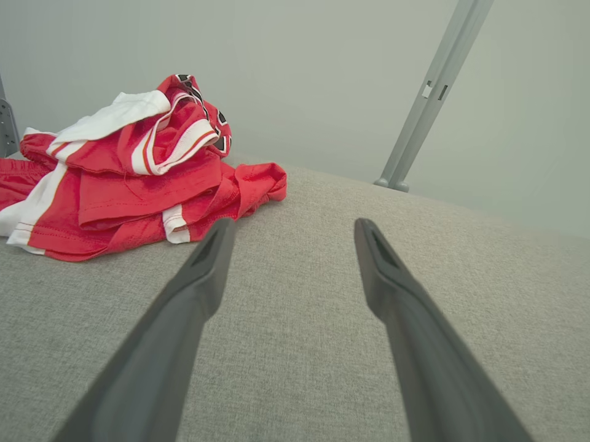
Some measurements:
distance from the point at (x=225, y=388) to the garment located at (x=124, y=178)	7.2 inches
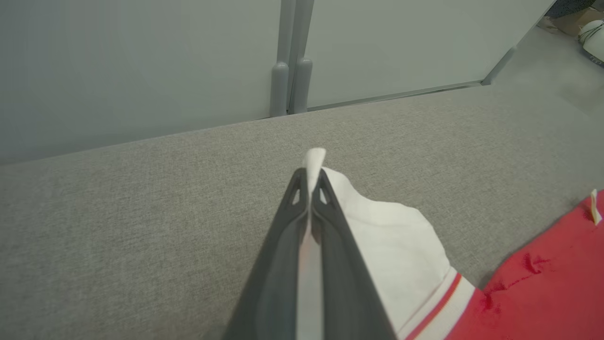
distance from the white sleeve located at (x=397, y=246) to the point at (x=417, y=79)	27.7 inches
